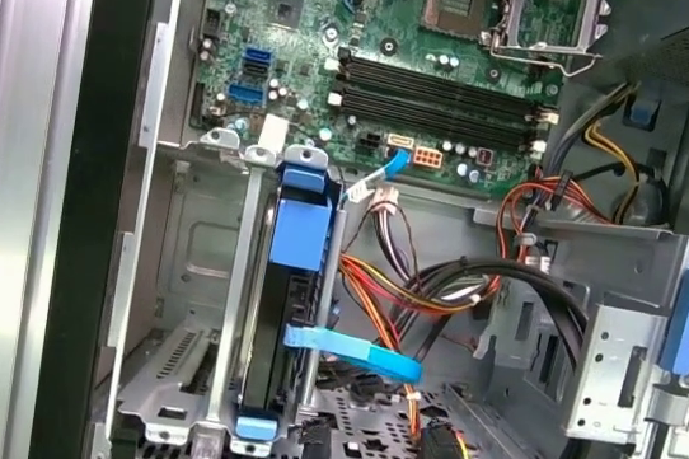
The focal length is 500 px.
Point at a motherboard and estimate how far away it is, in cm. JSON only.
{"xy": [362, 46], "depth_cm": 33.0}
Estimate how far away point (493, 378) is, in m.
0.369
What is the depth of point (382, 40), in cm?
33.0
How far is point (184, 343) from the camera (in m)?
0.311
